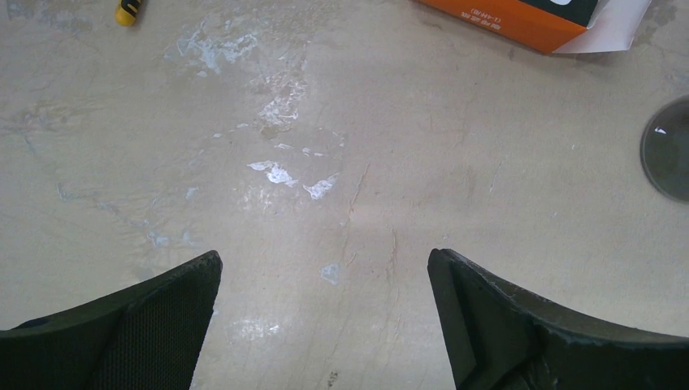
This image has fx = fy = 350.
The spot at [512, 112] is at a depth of 28.5 centimeters.
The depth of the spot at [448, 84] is 28.6 centimeters.
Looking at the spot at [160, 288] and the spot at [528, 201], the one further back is the spot at [528, 201].
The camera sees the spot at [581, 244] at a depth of 28.5 centimeters.
